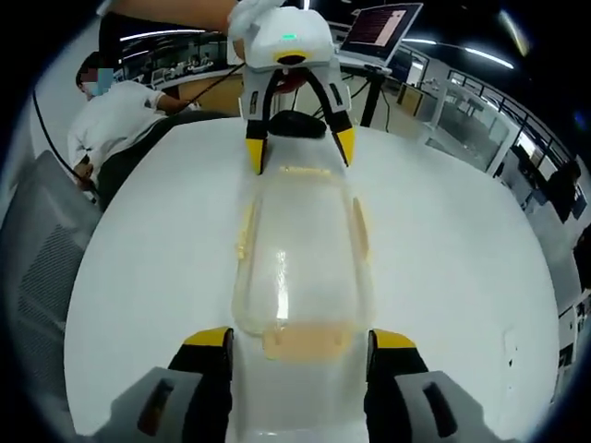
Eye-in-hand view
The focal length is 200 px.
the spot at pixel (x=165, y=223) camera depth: 18 centimeters
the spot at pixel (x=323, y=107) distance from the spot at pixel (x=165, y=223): 22 centimeters
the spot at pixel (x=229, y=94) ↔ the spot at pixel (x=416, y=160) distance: 151 centimeters
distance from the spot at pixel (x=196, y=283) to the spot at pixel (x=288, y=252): 9 centimeters
